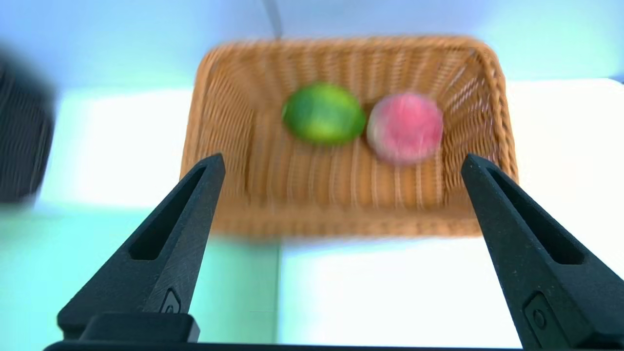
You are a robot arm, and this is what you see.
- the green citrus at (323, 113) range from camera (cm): 31
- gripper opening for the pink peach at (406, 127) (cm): 7
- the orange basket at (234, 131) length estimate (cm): 30
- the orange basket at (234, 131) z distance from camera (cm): 35
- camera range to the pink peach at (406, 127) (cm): 30
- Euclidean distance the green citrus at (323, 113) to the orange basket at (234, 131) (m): 0.11
